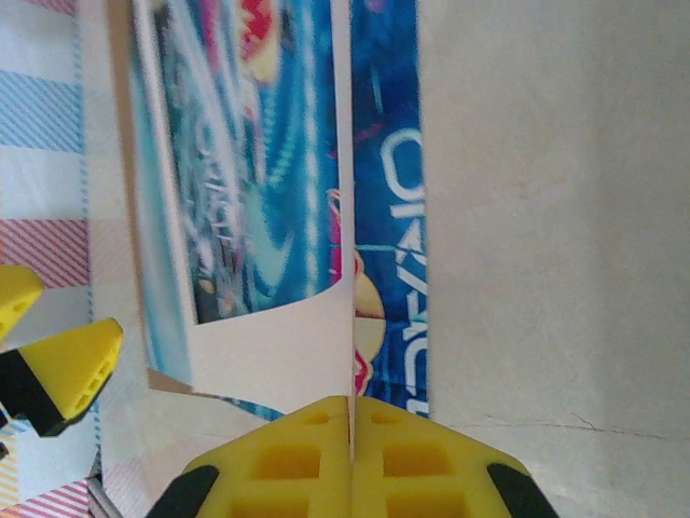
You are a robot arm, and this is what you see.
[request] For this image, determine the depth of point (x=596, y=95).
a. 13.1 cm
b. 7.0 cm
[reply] a
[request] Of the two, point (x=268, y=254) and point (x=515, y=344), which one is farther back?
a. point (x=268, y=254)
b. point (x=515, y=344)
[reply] a
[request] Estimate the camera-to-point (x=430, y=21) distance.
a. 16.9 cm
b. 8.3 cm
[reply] a
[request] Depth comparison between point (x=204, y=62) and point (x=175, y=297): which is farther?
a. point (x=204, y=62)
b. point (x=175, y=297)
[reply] b
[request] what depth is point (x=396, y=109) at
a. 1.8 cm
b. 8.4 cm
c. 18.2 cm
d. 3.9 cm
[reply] c
